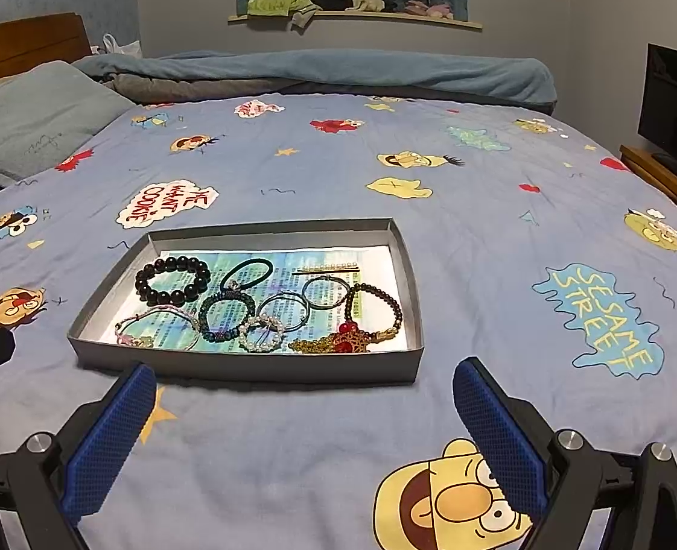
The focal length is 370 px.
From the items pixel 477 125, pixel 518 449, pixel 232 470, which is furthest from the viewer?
pixel 477 125

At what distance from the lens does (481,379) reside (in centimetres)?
9.8

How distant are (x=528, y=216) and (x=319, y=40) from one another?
6.841 feet

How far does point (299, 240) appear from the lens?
41.0 cm

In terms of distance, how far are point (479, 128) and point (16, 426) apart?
1.025 meters

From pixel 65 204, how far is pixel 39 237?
0.112m

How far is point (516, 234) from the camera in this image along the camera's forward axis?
438 mm

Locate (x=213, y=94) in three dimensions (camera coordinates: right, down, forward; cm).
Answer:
(-41.9, -61.9, 111.7)

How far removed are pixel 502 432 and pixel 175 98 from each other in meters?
1.369

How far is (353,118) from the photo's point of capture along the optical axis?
0.896m

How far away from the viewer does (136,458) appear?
0.713 ft

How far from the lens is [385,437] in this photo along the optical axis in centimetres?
23.1

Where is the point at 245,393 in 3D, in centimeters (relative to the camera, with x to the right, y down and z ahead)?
(-6.7, 8.9, 26.1)

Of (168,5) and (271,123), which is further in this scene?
(168,5)

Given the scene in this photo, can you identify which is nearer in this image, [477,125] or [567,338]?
[567,338]

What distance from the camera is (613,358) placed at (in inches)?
10.75

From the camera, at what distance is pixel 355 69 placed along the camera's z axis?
112.2 cm

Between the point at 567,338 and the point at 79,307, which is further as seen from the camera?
the point at 79,307

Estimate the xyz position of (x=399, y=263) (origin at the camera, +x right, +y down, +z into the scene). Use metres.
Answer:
(0.059, -0.011, 0.359)

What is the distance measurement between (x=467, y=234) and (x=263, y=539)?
15.24 inches

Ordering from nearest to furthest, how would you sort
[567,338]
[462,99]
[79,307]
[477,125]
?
1. [567,338]
2. [79,307]
3. [477,125]
4. [462,99]

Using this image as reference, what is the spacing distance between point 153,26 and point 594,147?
2.572 metres

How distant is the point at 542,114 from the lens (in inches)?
41.63
